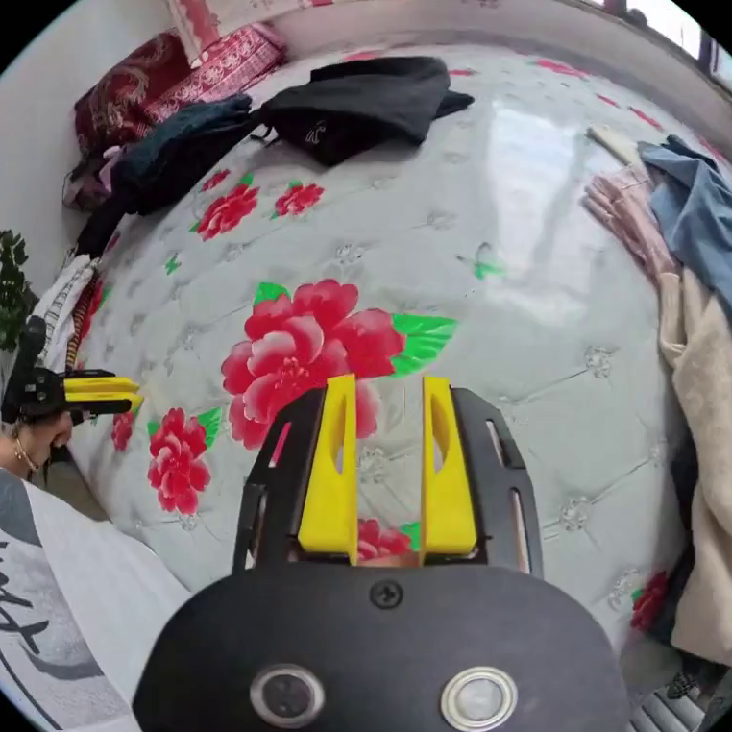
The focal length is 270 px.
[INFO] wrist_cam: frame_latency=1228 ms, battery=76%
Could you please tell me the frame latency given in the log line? 1228 ms
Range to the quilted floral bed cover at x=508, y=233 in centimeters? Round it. 29
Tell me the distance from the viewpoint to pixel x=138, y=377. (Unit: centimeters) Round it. 38
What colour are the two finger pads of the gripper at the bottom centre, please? The finger pads are yellow.
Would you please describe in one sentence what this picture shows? A gripper is held over a shiny, flower-printed bed surface with clothes lying around its edges, while a person at the left holds a second gripper.
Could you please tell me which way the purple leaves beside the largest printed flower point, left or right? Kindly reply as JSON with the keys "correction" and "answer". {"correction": "The leaves beside the largest printed flower are green, not purple.", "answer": "The larger leaf points to the right, and a smaller one is at the flower's upper left."}
